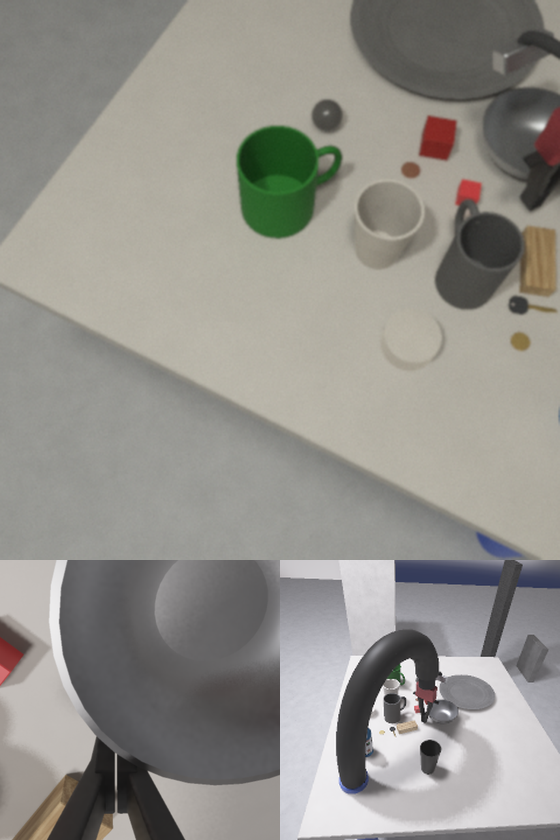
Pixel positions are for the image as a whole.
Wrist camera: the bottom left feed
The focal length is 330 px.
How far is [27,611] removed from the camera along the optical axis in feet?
0.484

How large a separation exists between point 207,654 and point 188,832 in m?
0.120

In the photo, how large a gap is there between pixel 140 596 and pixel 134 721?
5.5 cm

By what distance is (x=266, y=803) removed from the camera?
0.210 m

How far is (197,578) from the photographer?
14.4 cm

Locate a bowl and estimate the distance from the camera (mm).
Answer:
(199,651), 159 mm

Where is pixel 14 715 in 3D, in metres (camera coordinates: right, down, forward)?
(-0.065, 0.008, 0.170)

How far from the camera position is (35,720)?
17.2 cm

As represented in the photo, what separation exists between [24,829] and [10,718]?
0.071 meters

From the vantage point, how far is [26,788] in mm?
190

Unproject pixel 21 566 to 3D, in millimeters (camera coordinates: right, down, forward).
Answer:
(-51, -57, 139)

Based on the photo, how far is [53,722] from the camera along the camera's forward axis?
0.173m

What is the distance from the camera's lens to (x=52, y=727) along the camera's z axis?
17.4 cm

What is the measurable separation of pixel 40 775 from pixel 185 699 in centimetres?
9.3

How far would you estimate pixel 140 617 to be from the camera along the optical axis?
0.149m

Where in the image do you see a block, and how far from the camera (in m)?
(47, 818), 0.172 m
